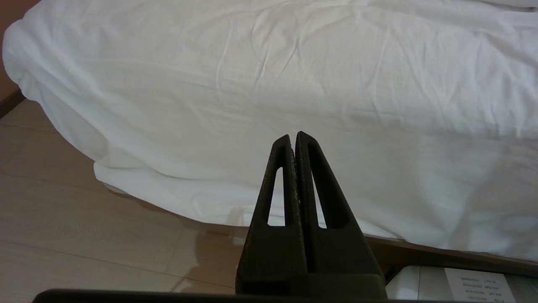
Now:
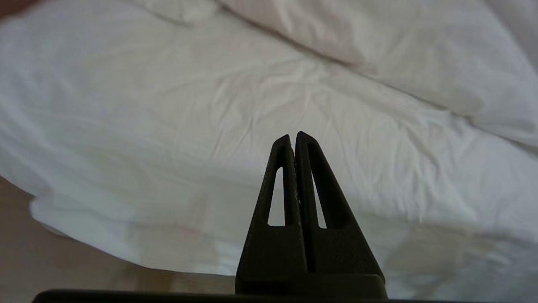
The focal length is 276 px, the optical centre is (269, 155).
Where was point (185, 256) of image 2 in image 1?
[239, 209]
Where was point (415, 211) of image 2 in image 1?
[510, 122]
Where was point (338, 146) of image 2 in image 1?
[401, 56]
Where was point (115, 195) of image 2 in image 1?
[165, 144]
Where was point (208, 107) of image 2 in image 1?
[249, 33]
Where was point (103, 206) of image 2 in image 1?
[155, 159]
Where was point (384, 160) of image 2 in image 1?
[460, 66]
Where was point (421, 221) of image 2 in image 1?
[519, 135]
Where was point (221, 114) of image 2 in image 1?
[264, 38]
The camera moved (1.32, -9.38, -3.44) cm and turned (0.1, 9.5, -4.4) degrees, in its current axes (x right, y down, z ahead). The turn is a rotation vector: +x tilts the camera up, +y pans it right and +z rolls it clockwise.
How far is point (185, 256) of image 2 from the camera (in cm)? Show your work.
Same point in image 1: (239, 209)
Lens distortion: small
With the camera's turn undone = (239, 209) rotated by (-0.1, -9.5, 4.4) degrees = (187, 207)
Parallax in y = 207 − 256 = -49 px
Pixels from centre = 207 − 155 = 52 px
Depth = (focal length × move down − pixels from centre × move ahead) ÷ parallax = (276 × (-9.38) − 52 × (-3.44)) ÷ (-49) = (-2588.88 − (-178.88)) ÷ (-49) = -2410 ÷ (-49) = 49.2 cm
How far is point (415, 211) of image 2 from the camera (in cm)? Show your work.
Same point in image 1: (510, 122)
Lens distortion: small
With the camera's turn undone = (510, 122) rotated by (-0.1, -9.5, 4.4) degrees = (440, 141)
Parallax in y = 141 − 211 = -70 px
Pixels from centre = 141 − 155 = -14 px
Depth = (focal length × move down − pixels from centre × move ahead) ÷ parallax = (276 × (-9.38) − (-14) × (-3.44)) ÷ (-70) = (-2588.88 − 48.16) ÷ (-70) = -2637.04 ÷ (-70) = 37.7 cm
